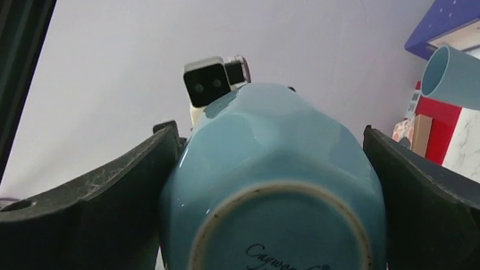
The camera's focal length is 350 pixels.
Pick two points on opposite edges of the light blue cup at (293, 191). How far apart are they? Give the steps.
Physical span ~ 6.3 cm
Opposite edges: (163, 191), (381, 191)
Apparent span = 381 - 163 = 218 px
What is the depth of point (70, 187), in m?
0.085
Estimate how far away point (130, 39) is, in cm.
86.6
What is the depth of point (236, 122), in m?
0.111
